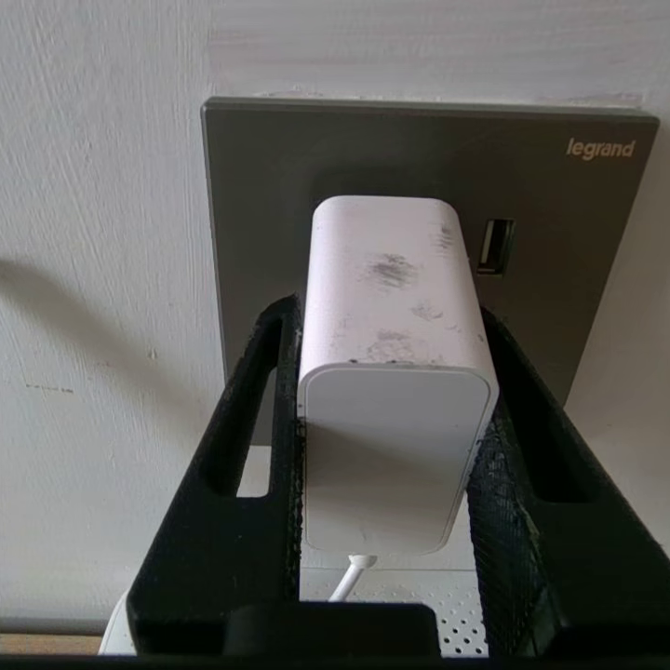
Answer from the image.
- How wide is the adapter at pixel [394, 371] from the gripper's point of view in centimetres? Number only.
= 3.0
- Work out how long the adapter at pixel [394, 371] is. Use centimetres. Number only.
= 7.2
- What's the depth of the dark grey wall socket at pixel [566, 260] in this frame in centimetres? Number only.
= 13.1
